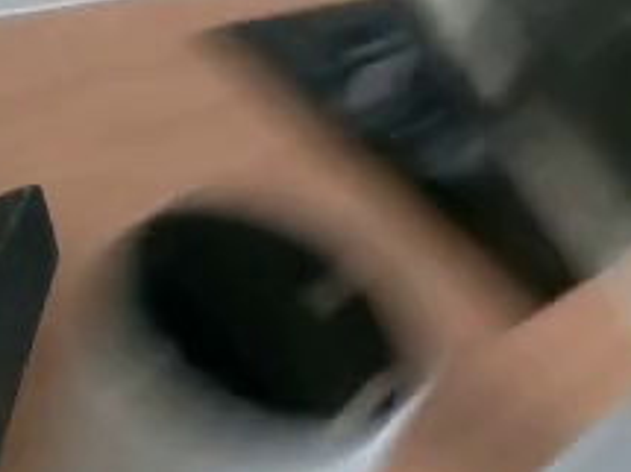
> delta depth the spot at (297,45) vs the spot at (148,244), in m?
About 0.577 metres.
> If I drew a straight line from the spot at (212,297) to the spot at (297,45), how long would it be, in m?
About 0.613 metres.
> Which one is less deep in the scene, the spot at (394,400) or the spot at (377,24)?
The spot at (394,400).
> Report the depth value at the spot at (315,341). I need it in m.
About 0.393 metres.
